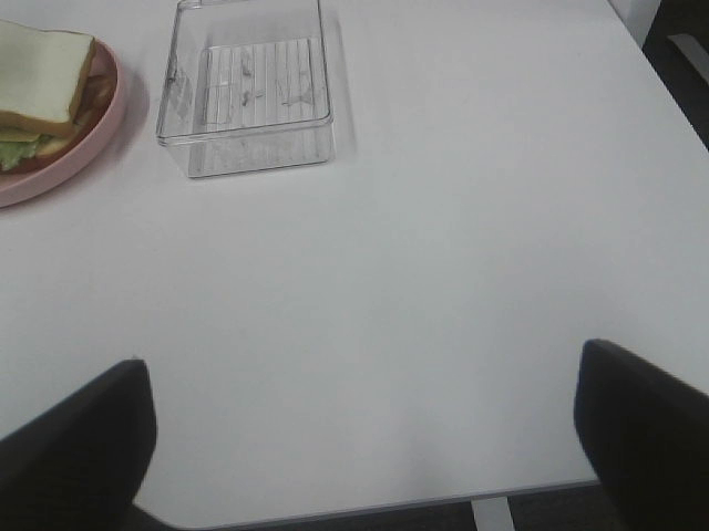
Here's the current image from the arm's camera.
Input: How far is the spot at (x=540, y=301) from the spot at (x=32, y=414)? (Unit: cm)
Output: 32.5 cm
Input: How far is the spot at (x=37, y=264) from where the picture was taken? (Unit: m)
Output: 0.410 m
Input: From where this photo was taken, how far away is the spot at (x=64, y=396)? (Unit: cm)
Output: 34.9 cm
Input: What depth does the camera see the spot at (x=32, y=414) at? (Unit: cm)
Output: 34.4 cm
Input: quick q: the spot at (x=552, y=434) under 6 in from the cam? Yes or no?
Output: no
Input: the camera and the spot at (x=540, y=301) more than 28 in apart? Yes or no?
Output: no
